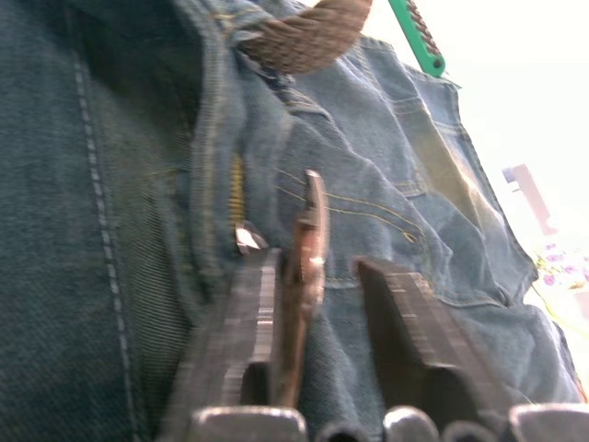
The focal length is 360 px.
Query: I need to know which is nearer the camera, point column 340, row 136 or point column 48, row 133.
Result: point column 48, row 133
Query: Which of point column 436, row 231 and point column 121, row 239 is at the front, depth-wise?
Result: point column 121, row 239
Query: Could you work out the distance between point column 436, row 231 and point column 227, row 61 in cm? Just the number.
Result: 19.2
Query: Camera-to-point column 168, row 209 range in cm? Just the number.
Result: 10.2
